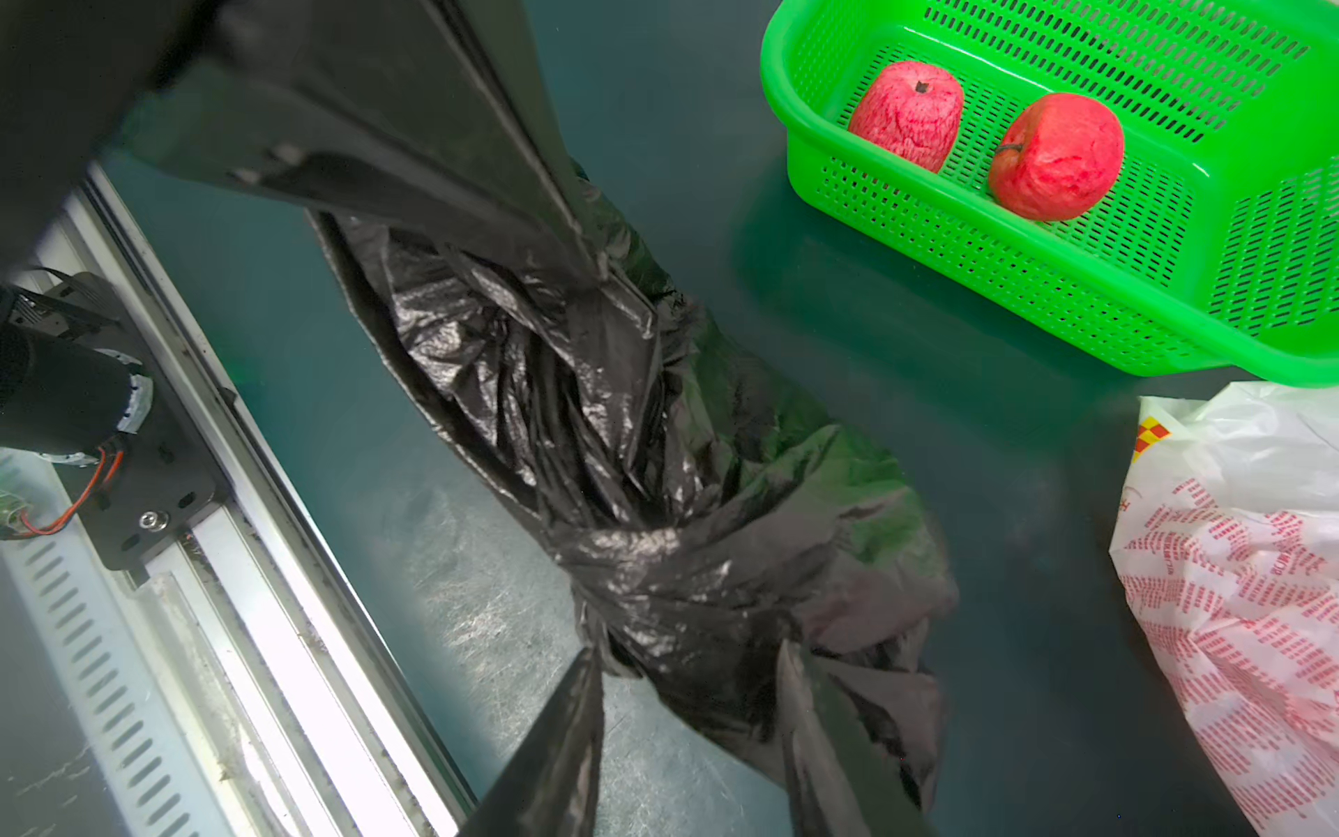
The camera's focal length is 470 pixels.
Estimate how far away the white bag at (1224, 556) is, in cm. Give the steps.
Actual size ~ 20.9 cm
Endpoints: (1224, 389), (1224, 782)
Apparent size = 782 - 389 = 393 px
Distance from the camera = focal length * actual size / apparent size = 470 * 20.9 / 393 = 25.0 cm
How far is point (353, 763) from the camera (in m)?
0.265
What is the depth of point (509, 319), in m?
0.130
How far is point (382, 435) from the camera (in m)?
0.319
